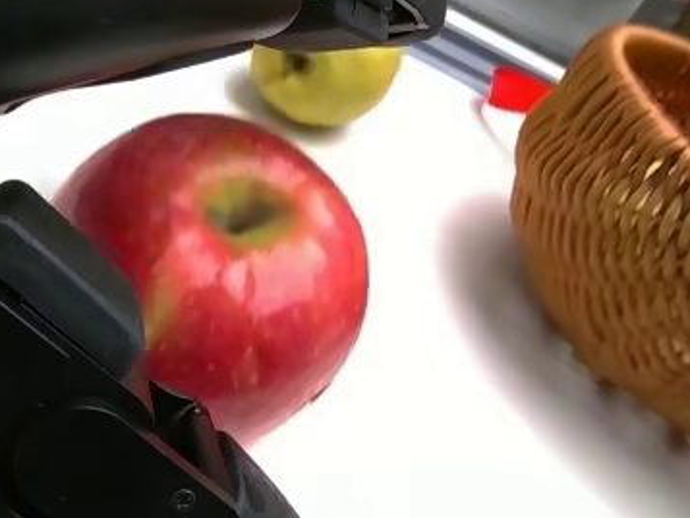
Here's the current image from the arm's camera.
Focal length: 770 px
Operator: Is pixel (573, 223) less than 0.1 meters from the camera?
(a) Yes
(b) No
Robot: b
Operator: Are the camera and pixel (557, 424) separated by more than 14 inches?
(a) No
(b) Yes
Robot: a
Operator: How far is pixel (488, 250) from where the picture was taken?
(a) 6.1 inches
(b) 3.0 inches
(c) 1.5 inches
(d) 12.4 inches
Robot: d
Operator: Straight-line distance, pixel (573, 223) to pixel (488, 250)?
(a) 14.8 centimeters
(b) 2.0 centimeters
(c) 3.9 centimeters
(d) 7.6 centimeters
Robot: d
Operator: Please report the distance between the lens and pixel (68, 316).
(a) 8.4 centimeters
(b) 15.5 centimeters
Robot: a
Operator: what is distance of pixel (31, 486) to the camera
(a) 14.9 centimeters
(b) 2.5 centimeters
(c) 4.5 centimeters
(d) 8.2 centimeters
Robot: d
